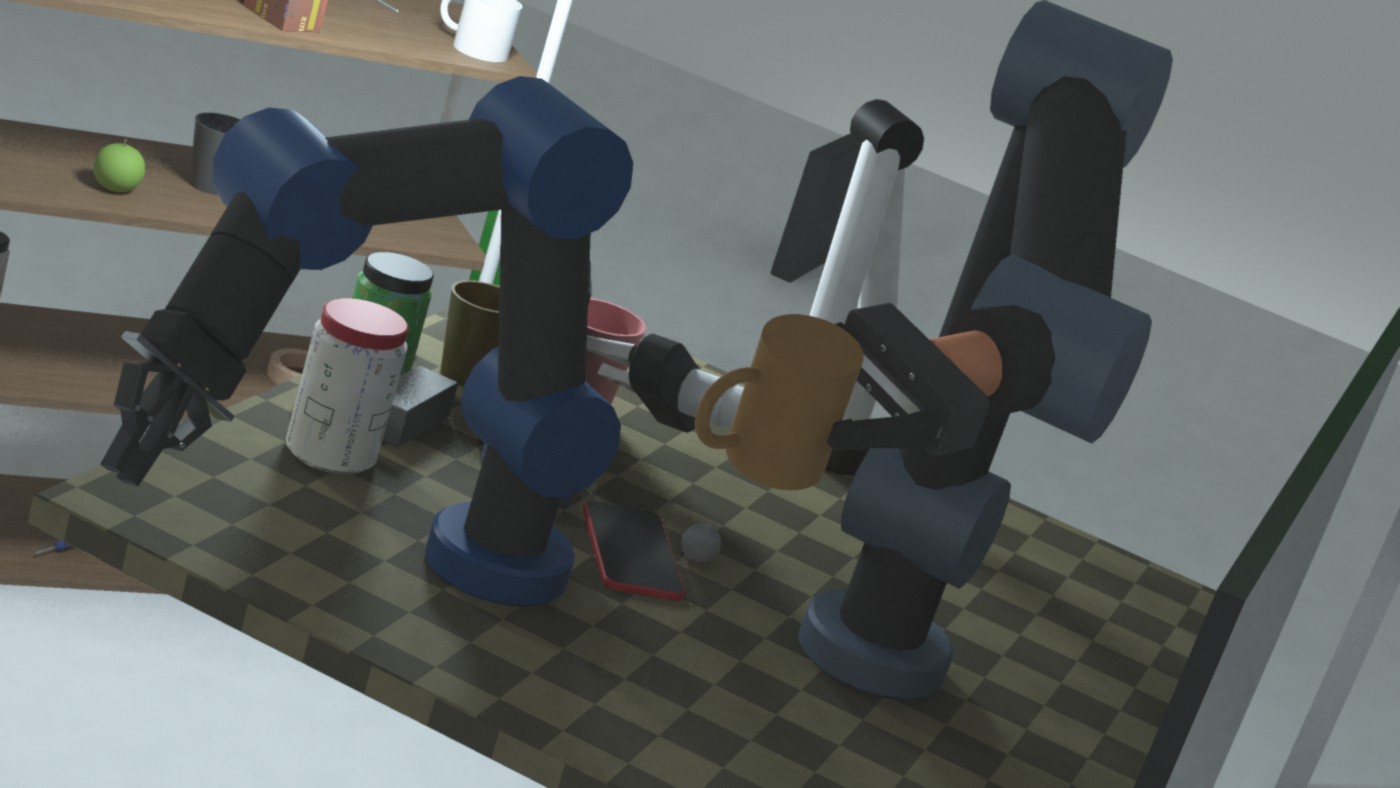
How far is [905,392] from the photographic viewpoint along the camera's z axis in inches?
69.29

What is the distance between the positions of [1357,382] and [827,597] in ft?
1.646

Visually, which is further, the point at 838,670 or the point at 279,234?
the point at 838,670

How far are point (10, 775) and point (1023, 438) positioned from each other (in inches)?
103.77

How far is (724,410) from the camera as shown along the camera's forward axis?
236.3cm

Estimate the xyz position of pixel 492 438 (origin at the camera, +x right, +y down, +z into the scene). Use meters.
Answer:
(-0.174, 0.037, 2.108)

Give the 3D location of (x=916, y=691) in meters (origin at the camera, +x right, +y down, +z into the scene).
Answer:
(0.188, 0.258, 2.188)

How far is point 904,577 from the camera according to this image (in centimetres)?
216.7

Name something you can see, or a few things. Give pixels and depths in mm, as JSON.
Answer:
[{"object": "cup", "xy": [469, 328], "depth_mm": 2498}, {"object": "jar", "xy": [347, 386], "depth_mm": 2225}]

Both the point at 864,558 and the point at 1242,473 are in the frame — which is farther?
the point at 1242,473

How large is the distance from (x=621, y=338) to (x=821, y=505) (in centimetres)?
26.2

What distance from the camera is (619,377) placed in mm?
2462

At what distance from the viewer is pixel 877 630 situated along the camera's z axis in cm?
218.8

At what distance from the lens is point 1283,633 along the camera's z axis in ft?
15.449

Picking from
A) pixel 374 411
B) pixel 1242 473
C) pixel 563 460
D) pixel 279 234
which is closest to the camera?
pixel 279 234

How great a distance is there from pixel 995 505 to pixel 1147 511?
298.6 cm

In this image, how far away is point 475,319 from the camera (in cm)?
249.2

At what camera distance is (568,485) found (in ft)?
6.933
